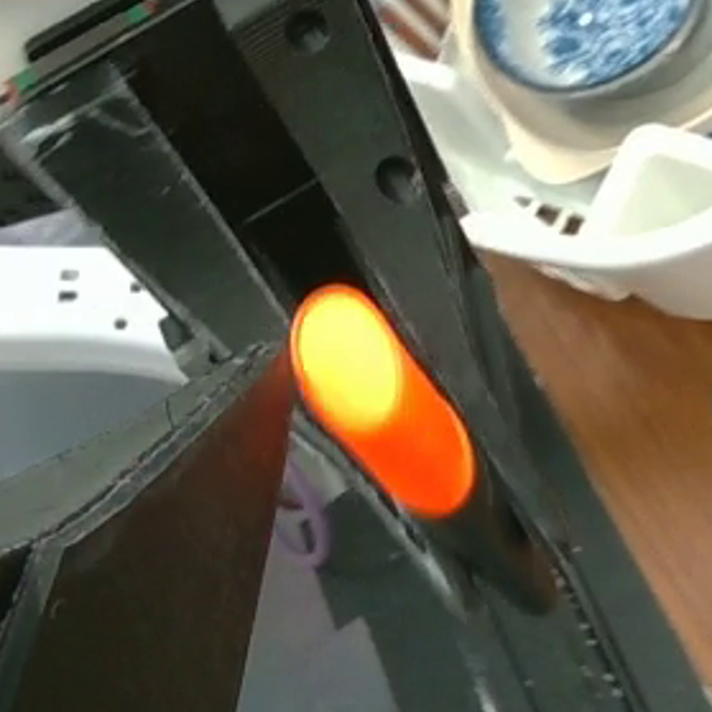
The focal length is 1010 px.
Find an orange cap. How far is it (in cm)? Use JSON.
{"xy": [361, 378], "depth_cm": 14.9}
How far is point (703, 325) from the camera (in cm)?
52.1
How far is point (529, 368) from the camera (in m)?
0.56
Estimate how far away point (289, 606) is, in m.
0.56
